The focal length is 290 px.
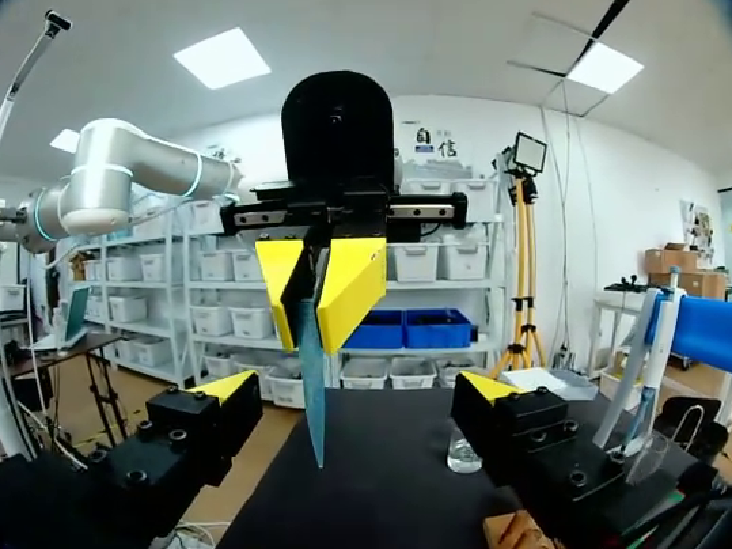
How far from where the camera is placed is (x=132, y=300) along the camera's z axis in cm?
220.0

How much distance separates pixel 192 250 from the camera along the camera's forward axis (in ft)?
7.275

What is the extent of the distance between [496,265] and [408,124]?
1421 mm

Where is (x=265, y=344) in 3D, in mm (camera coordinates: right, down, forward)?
(-715, 500, 1919)

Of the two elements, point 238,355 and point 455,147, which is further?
point 455,147

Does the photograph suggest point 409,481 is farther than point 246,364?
No

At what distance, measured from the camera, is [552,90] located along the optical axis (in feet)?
5.925

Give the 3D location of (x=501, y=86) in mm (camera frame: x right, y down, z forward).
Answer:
(1220, -1666, 1935)

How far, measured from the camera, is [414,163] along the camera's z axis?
2.263m

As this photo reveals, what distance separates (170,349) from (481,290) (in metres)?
3.019

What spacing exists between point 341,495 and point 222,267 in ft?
6.559

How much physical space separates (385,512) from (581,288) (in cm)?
277.5

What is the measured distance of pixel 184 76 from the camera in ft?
5.207

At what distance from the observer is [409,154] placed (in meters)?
2.279

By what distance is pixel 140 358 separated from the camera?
6.882ft

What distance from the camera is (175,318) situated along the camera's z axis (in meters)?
2.247

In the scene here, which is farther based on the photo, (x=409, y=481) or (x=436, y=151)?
(x=436, y=151)
